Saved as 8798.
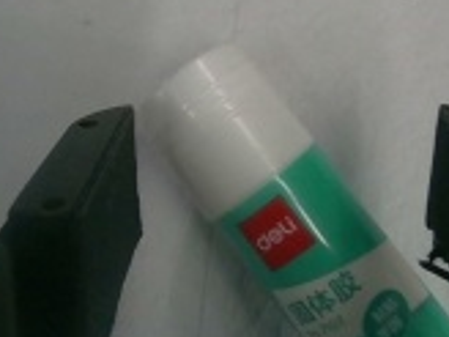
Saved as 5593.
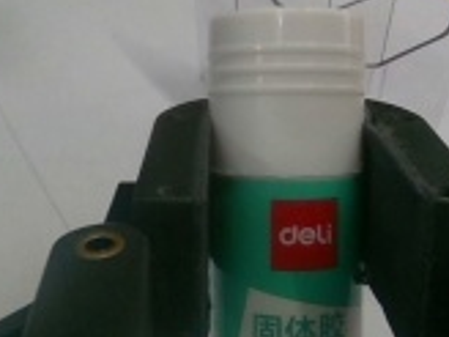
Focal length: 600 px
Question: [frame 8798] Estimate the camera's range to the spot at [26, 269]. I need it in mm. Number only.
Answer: 69

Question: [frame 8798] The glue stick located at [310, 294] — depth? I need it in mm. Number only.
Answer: 106

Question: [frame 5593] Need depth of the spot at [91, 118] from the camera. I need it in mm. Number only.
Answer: 321

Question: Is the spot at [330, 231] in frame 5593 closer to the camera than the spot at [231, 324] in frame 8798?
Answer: Yes

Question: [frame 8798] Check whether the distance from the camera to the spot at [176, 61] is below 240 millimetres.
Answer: Yes

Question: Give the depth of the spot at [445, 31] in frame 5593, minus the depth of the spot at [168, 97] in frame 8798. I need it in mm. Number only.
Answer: 140

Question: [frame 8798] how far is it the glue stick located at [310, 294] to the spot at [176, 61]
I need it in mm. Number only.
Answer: 58

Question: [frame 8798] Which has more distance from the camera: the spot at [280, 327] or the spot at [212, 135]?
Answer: spot at [280, 327]

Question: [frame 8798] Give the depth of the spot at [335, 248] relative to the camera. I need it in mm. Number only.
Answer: 104

